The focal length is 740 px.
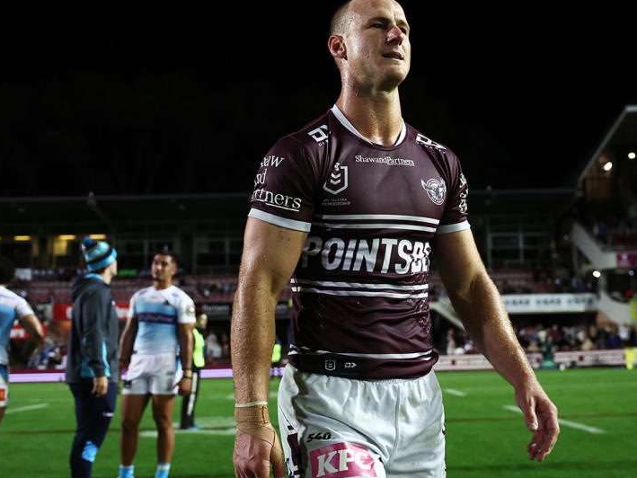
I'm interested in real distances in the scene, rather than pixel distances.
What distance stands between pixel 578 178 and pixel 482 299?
152ft

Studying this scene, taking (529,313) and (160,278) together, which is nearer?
(160,278)

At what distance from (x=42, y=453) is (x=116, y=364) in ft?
13.3

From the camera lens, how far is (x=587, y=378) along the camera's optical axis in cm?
2326

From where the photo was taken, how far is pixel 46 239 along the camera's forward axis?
47147mm

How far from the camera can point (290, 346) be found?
111 inches

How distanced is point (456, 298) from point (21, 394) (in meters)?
20.6

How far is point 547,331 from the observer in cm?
3724

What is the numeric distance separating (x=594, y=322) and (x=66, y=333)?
40.1 m

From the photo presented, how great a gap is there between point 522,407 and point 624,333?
3520cm

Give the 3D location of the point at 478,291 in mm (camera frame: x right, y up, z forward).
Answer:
(682, -224, 3194)

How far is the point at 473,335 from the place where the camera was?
10.6ft

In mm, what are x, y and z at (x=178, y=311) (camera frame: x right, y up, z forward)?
(-1446, -746, 7629)

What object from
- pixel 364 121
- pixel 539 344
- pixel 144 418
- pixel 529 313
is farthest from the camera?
pixel 529 313

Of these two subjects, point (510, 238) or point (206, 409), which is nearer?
point (206, 409)

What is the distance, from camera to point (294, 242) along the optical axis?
267 cm

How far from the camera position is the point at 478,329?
125 inches

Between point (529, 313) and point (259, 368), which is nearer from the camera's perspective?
point (259, 368)

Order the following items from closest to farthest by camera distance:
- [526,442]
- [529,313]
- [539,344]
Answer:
1. [526,442]
2. [539,344]
3. [529,313]

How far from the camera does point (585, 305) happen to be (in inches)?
1570

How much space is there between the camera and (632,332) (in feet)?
112

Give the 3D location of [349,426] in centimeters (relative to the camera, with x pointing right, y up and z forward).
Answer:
(11, -67, 266)

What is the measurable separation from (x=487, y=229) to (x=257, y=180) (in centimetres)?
4605
